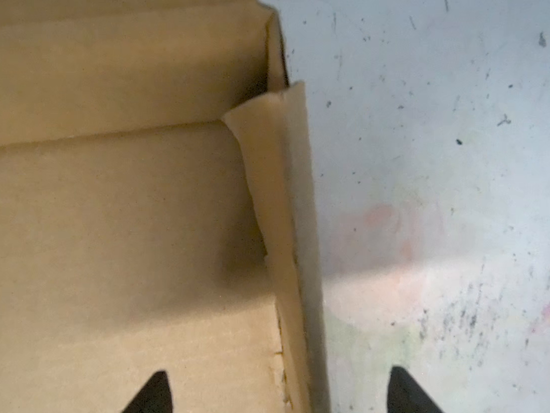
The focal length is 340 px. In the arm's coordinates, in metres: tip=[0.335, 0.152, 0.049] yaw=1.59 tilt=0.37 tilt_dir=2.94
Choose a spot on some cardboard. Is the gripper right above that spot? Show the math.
Cardboard: pixel (67, 117)
Going straight down, the gripper lands at: (262, 320)
Gap right in the picture ≈ -0.065 m
Gap up in the picture ≈ 0.072 m
Picture right, in the arm's axes = (cos(yaw), sin(yaw)) = (cos(1.59), sin(1.59)) = (-0.019, 1.000)
Picture up, in the arm's axes = (-sin(yaw), cos(yaw)) = (-1.000, -0.019)
Move = gap right × picture right + gap up × picture up = -0.065 × (-0.019, 1.000) + 0.072 × (-1.000, -0.019) = (-0.071, -0.066) m
Target = tip + move = (0.335, 0.152) + (-0.071, -0.066) = (0.264, 0.086) m
Distance to move = √((-0.071)² + (-0.066)²) = 0.097 m
Lined up (within 0.02 m)? 0.097 ≥ 0.02, so no
